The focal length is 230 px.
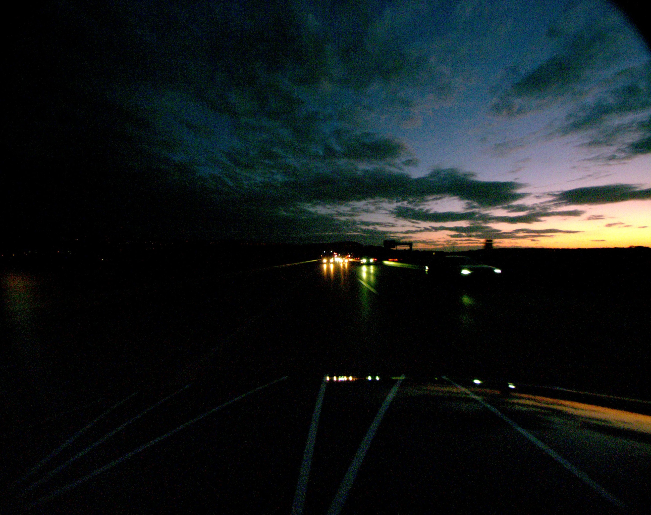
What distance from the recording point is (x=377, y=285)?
1298 cm

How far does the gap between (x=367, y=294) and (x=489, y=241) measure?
45224mm

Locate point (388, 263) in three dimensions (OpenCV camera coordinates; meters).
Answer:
(10.53, 0.60, 38.84)

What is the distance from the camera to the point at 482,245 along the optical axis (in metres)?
44.3

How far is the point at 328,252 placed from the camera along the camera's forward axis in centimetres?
6546

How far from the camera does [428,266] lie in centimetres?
1480

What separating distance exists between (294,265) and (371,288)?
1168 inches

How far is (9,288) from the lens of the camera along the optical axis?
1935 centimetres

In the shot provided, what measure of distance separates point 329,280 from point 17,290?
2643cm

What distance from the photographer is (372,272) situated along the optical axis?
23.2 m

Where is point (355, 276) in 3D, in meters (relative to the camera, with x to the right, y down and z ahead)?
(2.33, 1.37, 18.64)

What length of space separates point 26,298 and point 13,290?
6.07 metres

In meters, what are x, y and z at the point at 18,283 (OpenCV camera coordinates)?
(-28.33, 2.11, 20.98)

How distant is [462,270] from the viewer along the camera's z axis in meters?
13.2

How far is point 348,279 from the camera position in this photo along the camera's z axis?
16538mm

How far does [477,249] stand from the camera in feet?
147

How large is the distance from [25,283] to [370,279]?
101ft
